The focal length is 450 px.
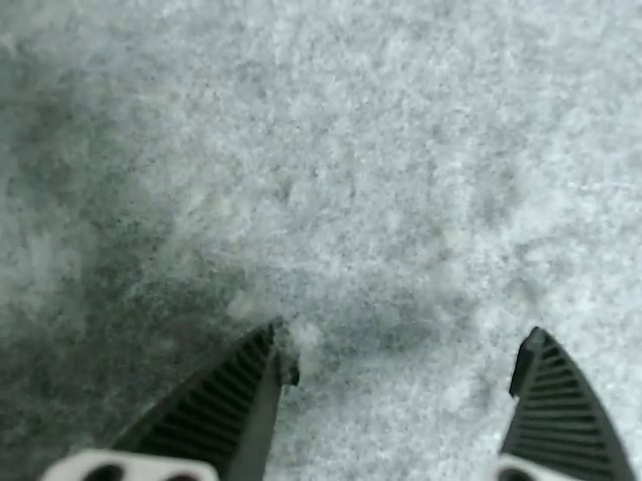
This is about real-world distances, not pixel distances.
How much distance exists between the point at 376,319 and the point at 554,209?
0.07 m

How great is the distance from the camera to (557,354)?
10.2cm

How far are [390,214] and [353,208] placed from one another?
1.2 cm

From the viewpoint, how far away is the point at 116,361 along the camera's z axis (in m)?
0.14

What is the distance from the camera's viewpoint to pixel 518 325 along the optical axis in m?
0.14

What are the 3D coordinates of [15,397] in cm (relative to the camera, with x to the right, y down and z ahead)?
(-9.3, 4.6, 13.3)

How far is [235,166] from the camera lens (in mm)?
143

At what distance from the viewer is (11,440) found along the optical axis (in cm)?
13.1

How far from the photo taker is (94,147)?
144 millimetres

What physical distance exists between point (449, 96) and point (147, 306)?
11.6 cm

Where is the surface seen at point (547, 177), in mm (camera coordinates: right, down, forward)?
(69, -20, 145)

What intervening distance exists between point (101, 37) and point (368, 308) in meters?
0.12

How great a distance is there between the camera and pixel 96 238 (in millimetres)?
140

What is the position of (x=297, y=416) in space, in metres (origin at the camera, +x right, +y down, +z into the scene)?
(-0.010, 0.052, 0.133)

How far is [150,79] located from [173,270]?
6.3 cm

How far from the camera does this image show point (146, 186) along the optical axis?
143mm

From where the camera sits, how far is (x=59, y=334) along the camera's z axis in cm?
13.6
